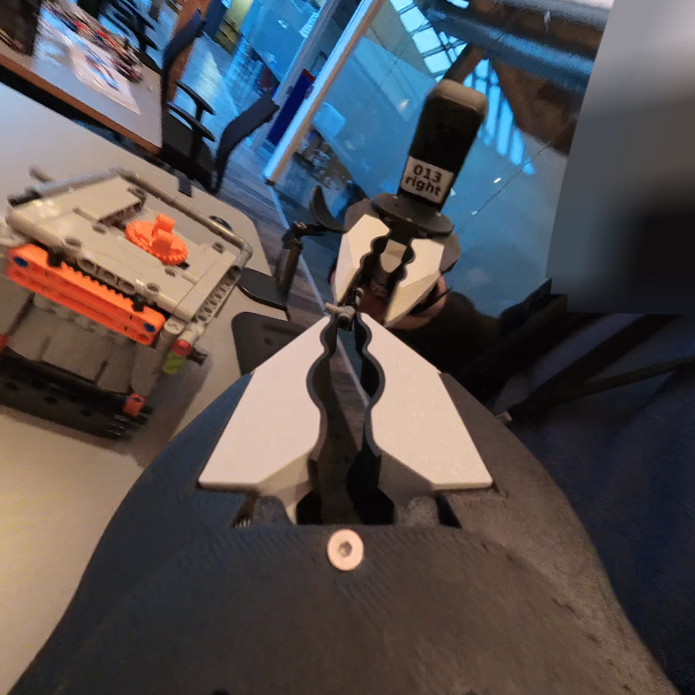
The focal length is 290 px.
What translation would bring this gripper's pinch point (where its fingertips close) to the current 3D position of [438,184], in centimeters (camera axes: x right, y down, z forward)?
(7.7, -12.2, 9.4)

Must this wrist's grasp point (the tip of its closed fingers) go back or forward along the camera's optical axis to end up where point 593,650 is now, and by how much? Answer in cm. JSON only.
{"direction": "back", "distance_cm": 11.2}

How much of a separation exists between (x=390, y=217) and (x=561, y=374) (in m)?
0.204

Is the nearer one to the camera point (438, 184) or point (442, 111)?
point (442, 111)

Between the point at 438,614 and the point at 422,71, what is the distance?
15.455 ft

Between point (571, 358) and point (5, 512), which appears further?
point (571, 358)

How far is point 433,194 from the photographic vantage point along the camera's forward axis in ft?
0.838

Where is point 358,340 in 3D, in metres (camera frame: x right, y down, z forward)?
(0.005, -0.003, 0.128)

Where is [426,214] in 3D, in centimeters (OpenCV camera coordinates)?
(6.9, -11.6, 25.5)

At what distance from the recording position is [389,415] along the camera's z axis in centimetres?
8.0

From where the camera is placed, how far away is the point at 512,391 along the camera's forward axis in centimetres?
30.1

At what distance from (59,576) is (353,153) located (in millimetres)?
4353

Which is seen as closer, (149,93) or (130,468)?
(130,468)

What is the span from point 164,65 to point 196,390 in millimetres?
3080

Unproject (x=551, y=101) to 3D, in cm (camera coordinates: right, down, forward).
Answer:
(185.8, -224.0, 265.6)

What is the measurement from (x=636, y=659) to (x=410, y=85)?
448.9 cm

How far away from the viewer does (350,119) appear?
3.628 m

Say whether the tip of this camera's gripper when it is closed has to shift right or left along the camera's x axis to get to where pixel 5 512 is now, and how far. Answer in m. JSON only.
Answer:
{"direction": "left", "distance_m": 0.156}

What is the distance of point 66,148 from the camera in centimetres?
30.9

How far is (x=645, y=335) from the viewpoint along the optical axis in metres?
0.236

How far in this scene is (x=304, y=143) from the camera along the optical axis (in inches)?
160.73

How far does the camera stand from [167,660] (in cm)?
3.8

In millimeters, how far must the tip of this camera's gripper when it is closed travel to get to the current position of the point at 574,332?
267

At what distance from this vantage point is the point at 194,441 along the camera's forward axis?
7.2 centimetres

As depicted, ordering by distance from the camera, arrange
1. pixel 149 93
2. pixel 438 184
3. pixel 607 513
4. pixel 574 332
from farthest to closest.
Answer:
pixel 149 93 > pixel 574 332 > pixel 438 184 > pixel 607 513

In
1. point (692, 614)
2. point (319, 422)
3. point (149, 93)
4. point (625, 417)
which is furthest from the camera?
point (149, 93)

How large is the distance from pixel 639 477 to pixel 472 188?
10.675ft
